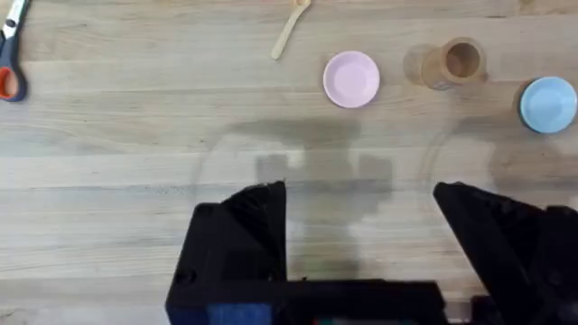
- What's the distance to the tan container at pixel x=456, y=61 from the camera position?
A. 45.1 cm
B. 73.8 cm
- A
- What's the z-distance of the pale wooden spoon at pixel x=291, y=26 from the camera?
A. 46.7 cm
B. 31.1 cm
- A
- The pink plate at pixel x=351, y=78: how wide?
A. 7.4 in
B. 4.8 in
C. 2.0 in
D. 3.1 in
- D
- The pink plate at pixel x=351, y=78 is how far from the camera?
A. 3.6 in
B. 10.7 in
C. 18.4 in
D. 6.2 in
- C
